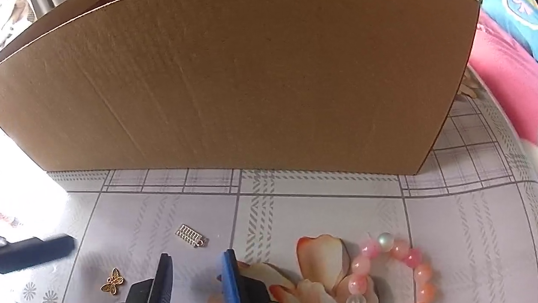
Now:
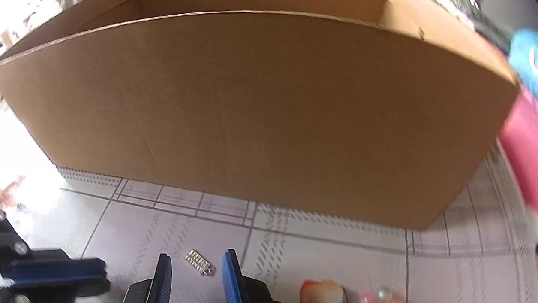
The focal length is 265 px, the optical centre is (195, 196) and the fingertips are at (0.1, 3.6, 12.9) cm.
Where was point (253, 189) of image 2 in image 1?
[234, 156]
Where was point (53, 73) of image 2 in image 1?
[27, 76]
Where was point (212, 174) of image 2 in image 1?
[191, 147]
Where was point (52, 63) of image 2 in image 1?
[24, 67]
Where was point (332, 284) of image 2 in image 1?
[329, 238]
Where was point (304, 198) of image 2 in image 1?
[286, 158]
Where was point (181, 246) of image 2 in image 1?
[171, 223]
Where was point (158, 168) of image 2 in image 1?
[140, 152]
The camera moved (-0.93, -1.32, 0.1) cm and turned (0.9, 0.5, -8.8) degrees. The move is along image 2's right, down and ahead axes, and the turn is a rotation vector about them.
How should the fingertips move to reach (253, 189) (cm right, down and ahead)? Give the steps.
In image 1: (234, 156)
Lens distortion: small
With the camera's turn undone = (234, 156) rotated by (-0.9, -0.5, 8.8) degrees = (237, 167)
Parallax in y = 167 − 189 = -22 px
Pixels from centre = 167 − 196 = -29 px
Depth = (focal length × move down − pixels from centre × move ahead) / parallax = (265 × (-1.32) − (-29) × 0.1) / (-22) = (-349.8 − (-2.9)) / (-22) = -346.9 / (-22) = 15.8 cm
Right of the camera = (x − centre x) × depth / focal length = (253 − 195) × 15.8 / 265 = 3.5 cm
Down from the camera = (y − centre y) × depth / focal length = (189 − 196) × 15.8 / 265 = -0.4 cm
From the fingertips = (right, down, depth) − fingertips = (3.5, -0.4, 15.8) − (0.1, 3.6, 12.9) = (3.4, -4.0, 2.9) cm
Between the fingers? no
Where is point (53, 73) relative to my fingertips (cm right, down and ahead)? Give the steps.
In image 1: (27, 76)
Lens distortion: too large to triangulate
Depth by eye ≈ 11.8 cm
Right of the camera ≈ -7.7 cm
Down from the camera ≈ -6.7 cm
From the fingertips = (right, down, depth) − fingertips = (-7.7, -6.7, 11.8) − (0.1, 3.6, 12.9) = (-7.8, -10.3, -1.1) cm
Between the fingers? no
